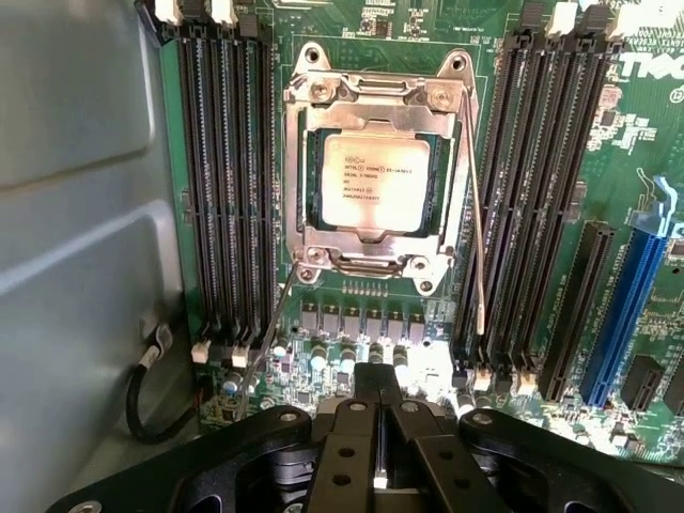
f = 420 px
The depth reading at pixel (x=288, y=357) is 8.6 inches.
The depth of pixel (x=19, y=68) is 4.3 inches.
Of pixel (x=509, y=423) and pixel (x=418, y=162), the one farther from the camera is pixel (x=418, y=162).
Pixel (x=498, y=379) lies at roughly 7.6 inches from the camera.
